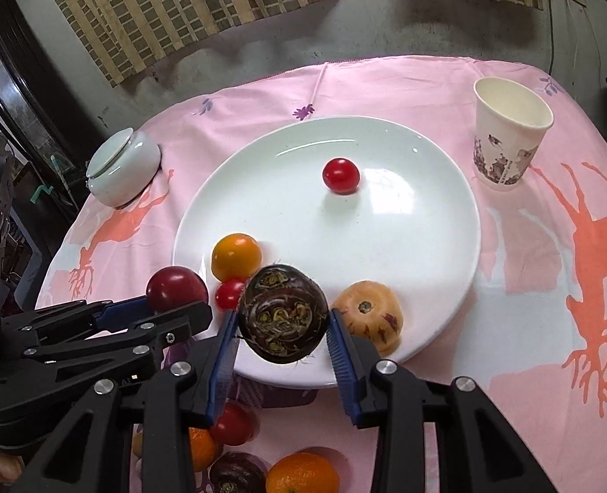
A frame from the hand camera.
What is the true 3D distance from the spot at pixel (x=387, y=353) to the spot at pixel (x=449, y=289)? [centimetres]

5.9 cm

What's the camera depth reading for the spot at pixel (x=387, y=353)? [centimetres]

14.2 cm

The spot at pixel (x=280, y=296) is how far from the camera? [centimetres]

11.0 cm

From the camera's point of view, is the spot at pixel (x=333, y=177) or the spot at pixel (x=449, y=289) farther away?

the spot at pixel (x=333, y=177)

